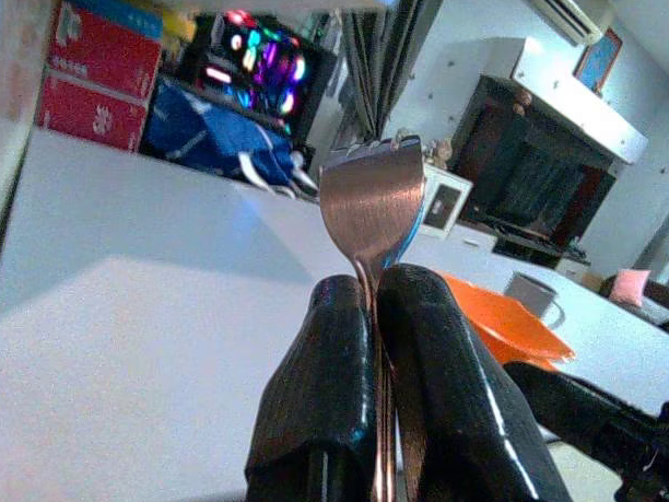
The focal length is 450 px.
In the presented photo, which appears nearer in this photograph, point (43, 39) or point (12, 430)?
point (12, 430)

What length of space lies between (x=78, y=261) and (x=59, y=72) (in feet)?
1.47

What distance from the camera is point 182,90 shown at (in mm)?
883

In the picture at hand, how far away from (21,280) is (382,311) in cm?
34.5

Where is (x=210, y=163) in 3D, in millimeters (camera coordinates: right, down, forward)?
(-256, -180, 924)

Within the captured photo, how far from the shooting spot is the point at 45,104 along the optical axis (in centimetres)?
68.8

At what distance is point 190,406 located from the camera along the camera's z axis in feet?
0.94

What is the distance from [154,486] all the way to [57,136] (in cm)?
63.3

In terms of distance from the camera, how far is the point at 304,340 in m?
0.07

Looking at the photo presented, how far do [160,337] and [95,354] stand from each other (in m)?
0.05

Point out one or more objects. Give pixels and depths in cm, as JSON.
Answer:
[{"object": "fork", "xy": [373, 205], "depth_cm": 12.0}, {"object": "bag", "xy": [223, 143], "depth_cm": 91.7}]

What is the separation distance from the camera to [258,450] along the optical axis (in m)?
0.06

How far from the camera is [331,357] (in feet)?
0.22

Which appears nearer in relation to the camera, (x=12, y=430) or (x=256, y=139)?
(x=12, y=430)

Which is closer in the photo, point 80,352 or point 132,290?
point 80,352

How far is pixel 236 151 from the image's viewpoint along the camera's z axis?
0.94 meters

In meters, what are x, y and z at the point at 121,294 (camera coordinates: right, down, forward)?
(-0.177, 0.036, 0.374)

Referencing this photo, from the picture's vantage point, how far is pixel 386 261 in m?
0.11
